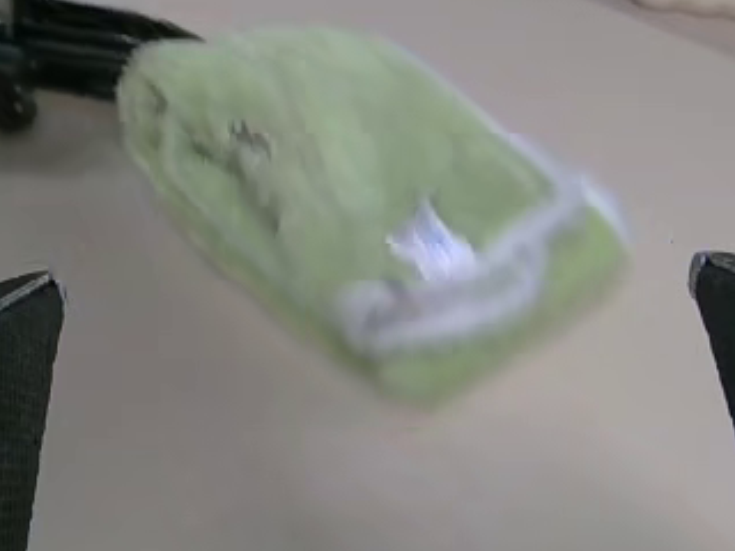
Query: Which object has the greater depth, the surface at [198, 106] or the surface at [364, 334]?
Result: surface at [198, 106]
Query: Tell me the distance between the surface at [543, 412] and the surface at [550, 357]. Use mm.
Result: 24
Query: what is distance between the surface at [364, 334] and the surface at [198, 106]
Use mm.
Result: 82
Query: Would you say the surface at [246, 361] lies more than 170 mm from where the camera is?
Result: Yes
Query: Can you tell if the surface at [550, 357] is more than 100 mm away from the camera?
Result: Yes
